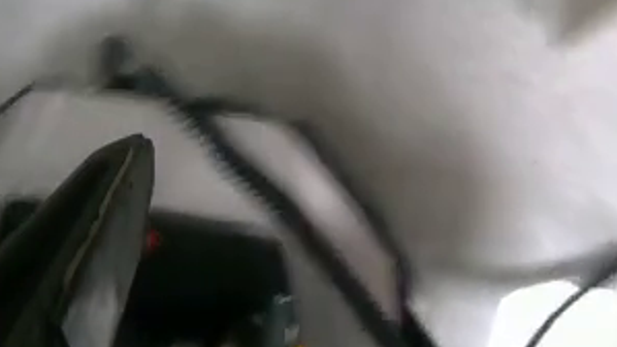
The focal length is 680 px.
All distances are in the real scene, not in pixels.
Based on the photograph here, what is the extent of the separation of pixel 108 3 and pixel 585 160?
1.993 ft

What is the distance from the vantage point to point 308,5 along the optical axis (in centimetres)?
80.5

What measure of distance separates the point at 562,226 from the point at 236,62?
433mm

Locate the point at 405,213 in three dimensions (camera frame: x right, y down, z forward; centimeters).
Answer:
(11.7, 4.8, 80.4)

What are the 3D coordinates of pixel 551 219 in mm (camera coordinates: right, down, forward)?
(284, 54, 769)

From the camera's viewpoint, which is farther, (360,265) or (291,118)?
(291,118)

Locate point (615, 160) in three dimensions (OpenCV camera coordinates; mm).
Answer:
(351, -15, 748)

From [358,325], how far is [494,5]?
15.78 inches

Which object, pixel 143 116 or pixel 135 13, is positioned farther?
pixel 135 13

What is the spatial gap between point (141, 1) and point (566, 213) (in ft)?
1.882

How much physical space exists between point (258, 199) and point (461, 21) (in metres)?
0.343

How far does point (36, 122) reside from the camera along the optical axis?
60.8 centimetres

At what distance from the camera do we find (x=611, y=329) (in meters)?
0.759

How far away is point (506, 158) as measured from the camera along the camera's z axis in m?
0.770

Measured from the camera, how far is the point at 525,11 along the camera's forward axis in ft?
2.466

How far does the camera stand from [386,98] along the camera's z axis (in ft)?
2.606

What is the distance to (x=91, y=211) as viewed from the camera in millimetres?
110

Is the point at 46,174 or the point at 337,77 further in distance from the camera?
the point at 337,77

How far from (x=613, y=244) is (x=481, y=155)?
0.599ft

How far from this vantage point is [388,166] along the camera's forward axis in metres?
0.805

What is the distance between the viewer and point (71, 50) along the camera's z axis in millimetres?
884
